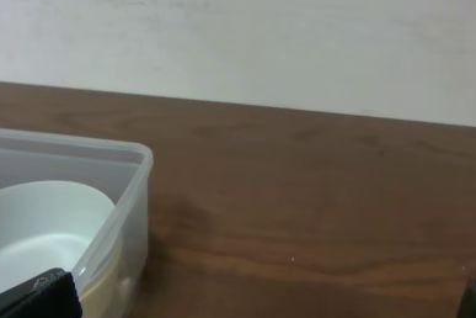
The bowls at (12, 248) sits 274 millimetres from the gripper's fingertips.
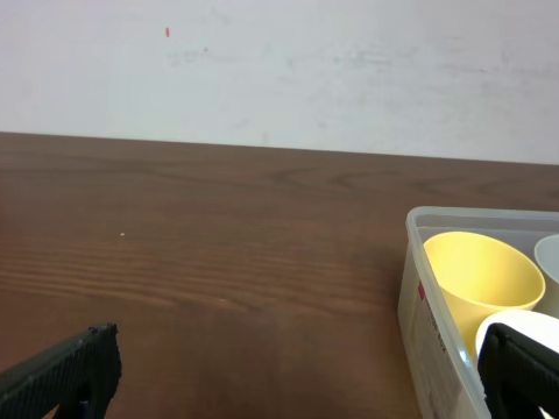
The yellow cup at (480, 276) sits 234 millimetres from the gripper's fingertips.
